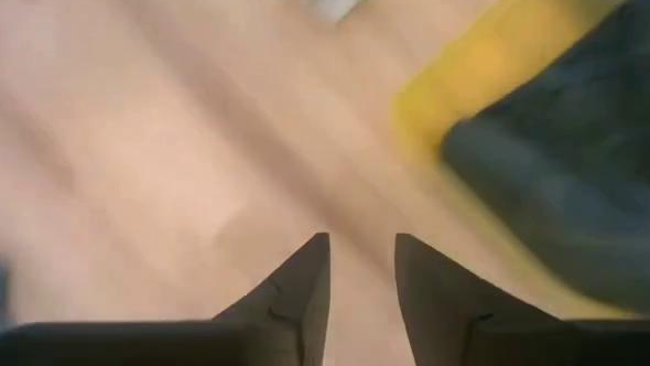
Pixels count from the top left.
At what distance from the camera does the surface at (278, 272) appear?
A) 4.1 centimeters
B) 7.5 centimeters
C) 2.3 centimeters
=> B)
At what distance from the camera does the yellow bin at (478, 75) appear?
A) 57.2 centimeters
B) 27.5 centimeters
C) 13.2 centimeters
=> B)
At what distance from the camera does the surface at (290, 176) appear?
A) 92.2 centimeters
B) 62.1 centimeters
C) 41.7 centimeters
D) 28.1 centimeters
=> D)
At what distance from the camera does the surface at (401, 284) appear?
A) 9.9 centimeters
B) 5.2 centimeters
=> A)
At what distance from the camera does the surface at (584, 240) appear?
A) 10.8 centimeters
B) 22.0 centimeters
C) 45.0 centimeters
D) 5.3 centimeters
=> B)
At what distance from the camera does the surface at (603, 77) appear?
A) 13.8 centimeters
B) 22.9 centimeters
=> B)
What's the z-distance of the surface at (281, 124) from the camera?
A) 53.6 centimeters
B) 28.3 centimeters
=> B)
